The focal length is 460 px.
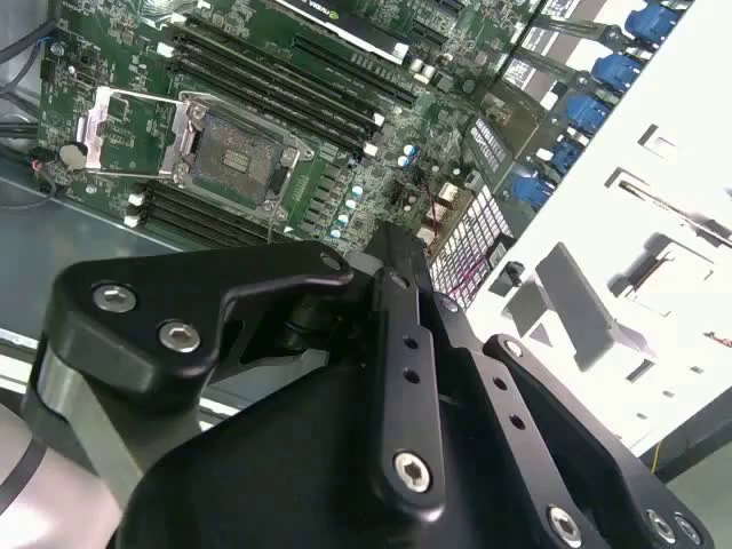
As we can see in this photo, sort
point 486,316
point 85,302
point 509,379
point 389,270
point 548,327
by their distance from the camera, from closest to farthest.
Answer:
point 85,302 → point 509,379 → point 389,270 → point 486,316 → point 548,327

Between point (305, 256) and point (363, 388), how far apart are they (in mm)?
39

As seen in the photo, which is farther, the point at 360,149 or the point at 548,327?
the point at 548,327

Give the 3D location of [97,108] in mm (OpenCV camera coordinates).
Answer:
(-165, -101, 277)

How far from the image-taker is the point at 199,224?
1.218 ft

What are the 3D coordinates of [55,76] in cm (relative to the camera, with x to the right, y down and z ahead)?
(-21.8, -13.8, 31.6)

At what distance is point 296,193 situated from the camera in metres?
0.357

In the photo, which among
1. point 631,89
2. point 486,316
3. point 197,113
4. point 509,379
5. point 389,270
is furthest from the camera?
point 197,113

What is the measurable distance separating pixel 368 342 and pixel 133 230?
0.336 metres

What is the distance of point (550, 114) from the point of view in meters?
0.214

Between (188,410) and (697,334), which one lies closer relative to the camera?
(188,410)

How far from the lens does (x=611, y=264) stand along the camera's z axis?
0.394 m

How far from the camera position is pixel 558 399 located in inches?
4.08

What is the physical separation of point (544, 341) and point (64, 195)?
1.388ft

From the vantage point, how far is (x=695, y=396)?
1.586 feet

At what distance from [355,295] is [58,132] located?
33.3cm

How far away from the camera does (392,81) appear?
31.0 centimetres

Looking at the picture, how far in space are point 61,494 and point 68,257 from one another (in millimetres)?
214

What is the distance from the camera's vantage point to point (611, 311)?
419mm

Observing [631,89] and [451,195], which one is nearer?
[631,89]

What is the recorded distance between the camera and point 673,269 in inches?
14.89

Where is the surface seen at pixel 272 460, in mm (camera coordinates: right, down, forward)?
(-13, 27, 65)

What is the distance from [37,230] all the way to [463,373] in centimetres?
34.7
